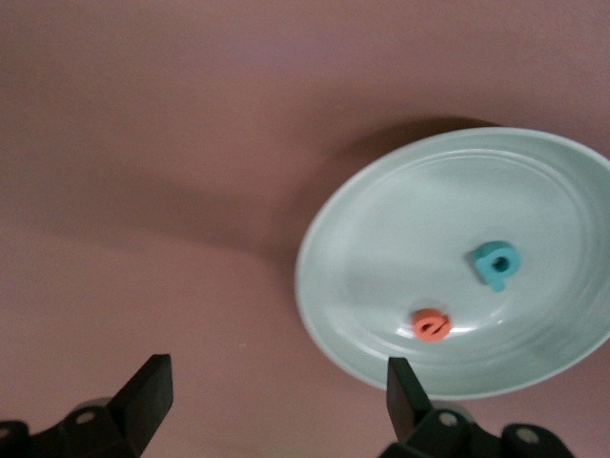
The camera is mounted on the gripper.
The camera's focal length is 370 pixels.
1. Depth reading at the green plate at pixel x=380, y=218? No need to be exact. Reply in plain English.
In this image, the depth of the green plate at pixel x=380, y=218 is roughly 9 inches.
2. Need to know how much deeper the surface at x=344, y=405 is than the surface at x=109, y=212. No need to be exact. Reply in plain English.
Along the optical axis, the surface at x=344, y=405 is offset behind the surface at x=109, y=212 by 3 inches.
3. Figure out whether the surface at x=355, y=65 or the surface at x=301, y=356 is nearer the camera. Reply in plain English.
Of the surface at x=301, y=356 and the surface at x=355, y=65, nearest the camera position is the surface at x=355, y=65.
